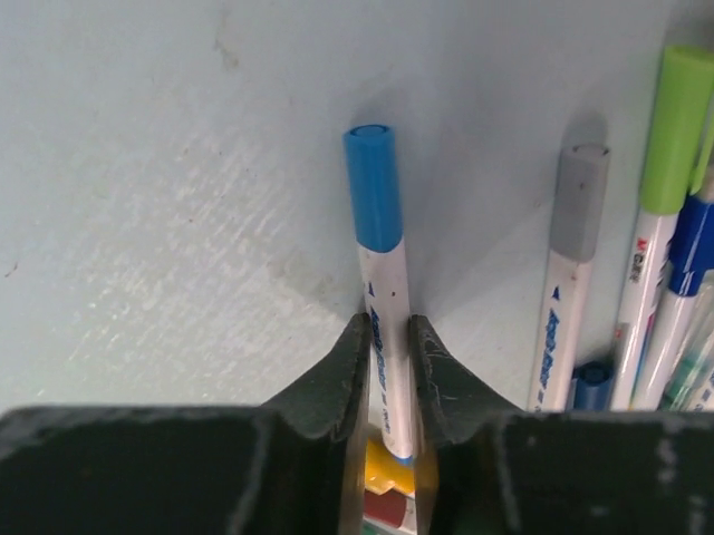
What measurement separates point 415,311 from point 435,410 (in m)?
0.074

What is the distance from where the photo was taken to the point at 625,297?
145 mm

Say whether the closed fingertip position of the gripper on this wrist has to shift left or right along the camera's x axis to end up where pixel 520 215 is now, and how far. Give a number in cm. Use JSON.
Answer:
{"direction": "right", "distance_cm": 3.6}

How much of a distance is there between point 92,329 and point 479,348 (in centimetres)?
12.1

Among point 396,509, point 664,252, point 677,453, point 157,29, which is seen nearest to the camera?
point 677,453

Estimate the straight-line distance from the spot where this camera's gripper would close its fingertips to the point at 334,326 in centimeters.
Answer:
1.8

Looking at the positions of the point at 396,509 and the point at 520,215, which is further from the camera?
the point at 396,509

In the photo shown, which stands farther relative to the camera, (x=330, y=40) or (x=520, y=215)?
(x=520, y=215)

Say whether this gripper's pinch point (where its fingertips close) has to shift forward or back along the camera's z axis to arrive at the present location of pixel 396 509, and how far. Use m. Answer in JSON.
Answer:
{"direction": "forward", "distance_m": 0.046}

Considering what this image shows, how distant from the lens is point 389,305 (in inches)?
5.34

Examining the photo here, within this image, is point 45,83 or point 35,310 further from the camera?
point 35,310

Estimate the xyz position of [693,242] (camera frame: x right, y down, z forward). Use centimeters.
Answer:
(9.5, -0.7, 12.7)

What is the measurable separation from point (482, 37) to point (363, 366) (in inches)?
3.16

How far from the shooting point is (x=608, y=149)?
11.8cm

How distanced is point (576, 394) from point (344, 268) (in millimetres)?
98

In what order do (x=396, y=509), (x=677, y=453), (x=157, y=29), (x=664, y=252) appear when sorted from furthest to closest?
(x=396, y=509) → (x=664, y=252) → (x=157, y=29) → (x=677, y=453)

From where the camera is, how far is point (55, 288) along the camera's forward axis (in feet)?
0.461

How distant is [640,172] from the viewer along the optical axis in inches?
4.98

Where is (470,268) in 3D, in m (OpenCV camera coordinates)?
(0.034, 0.000, 0.142)

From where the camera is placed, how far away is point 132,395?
16.4 cm

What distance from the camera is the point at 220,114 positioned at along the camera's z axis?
11.6 cm

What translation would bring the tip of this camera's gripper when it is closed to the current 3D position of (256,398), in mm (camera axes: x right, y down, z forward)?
(-45, 27, 19)

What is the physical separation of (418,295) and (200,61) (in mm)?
85

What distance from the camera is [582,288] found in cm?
13.4

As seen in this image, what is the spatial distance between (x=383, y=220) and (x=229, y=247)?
0.146ft

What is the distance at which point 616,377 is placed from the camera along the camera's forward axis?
160mm

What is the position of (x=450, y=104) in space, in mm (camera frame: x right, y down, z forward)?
(23, -40, 116)
